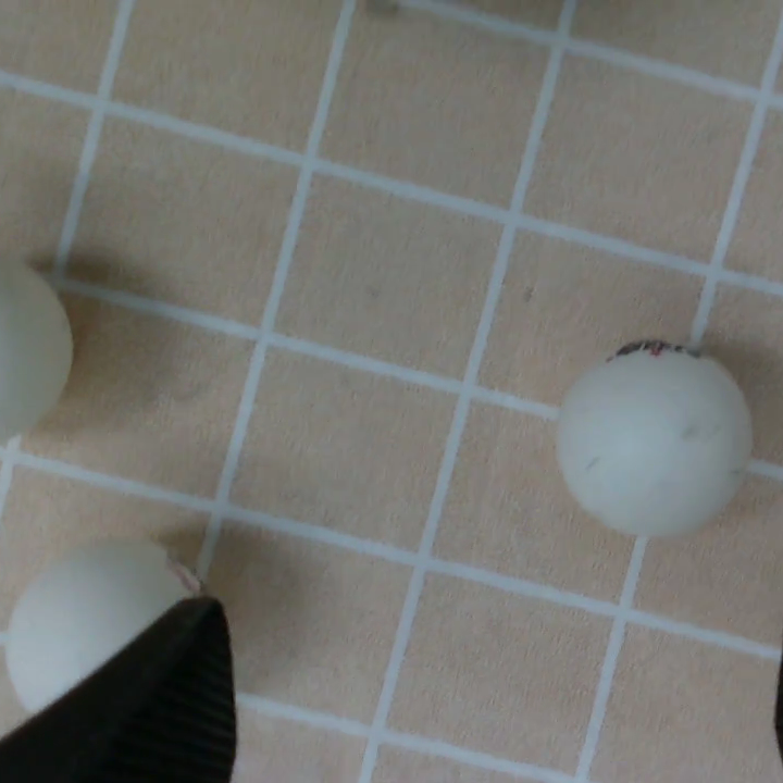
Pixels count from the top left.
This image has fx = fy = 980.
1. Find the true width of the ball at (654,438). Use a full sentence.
The ball at (654,438) is approximately 4 centimetres in width.
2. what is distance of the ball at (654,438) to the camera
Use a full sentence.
The estimated depth of the ball at (654,438) from the camera is 19 centimetres.
